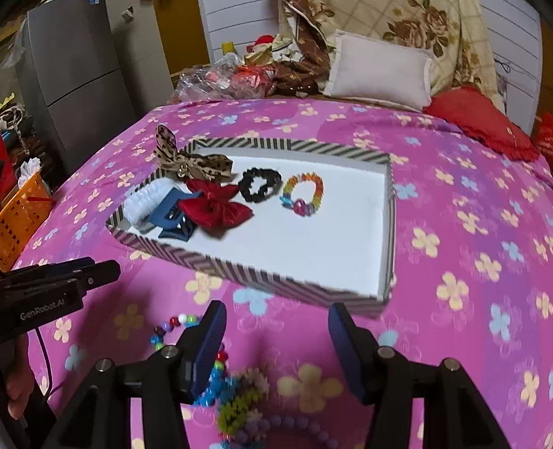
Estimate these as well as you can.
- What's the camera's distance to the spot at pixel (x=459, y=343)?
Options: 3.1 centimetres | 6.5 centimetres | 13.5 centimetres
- 13.5 centimetres
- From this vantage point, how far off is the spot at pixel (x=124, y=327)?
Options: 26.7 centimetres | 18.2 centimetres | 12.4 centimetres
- 18.2 centimetres
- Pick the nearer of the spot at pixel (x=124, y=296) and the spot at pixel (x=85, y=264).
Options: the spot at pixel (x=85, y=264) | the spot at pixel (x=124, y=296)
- the spot at pixel (x=85, y=264)
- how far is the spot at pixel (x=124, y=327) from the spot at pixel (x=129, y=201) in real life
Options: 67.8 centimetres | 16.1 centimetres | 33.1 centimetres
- 16.1 centimetres
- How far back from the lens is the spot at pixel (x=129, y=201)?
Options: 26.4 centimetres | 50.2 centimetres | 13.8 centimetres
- 26.4 centimetres
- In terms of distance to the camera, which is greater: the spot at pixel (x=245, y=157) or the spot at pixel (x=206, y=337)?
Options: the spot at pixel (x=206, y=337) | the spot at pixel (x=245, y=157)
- the spot at pixel (x=245, y=157)
